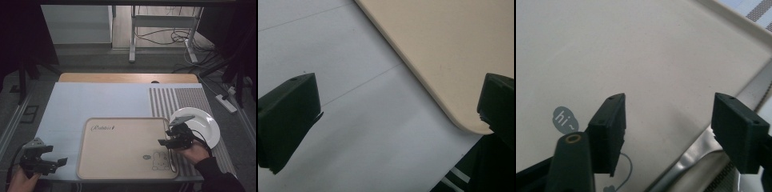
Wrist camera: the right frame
Query: Distance between point (699, 8) and point (754, 115) please
Use inches.
Result: 5.8
Query: Which is closer to the camera if you compare the serrated table knife at (760, 85) and point (701, 21)?
Result: serrated table knife at (760, 85)
Query: What's the depth of point (545, 76) in this frame (inches)?
Result: 7.0
Query: Tell me which of point (754, 115) and point (590, 67) sits nearer to the lens.
Result: point (754, 115)
Query: What's the depth of point (699, 8) in this frame (inches)?
Result: 7.1
Query: From where this photo was taken, how far away is point (585, 184) (inches)?
Result: 1.8
Query: How far away does point (585, 44) sit from the point where this was shot (inches)?
Result: 7.2
